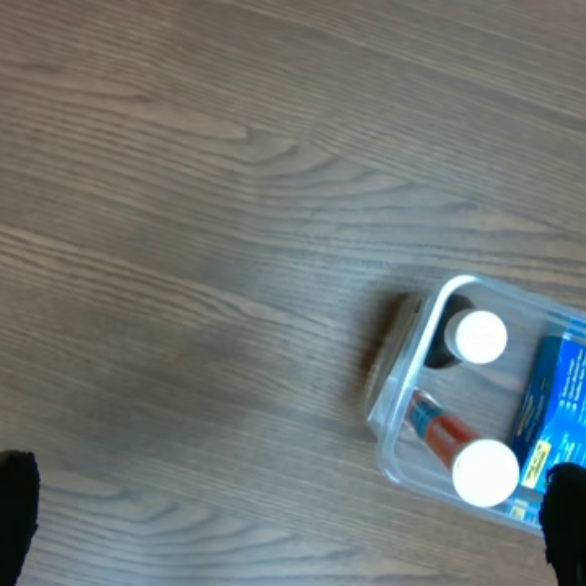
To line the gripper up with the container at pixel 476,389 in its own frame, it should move 14.6cm right and 17.6cm down.
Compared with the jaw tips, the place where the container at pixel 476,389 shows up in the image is higher.
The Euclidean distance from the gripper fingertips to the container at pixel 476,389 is 35.1cm.
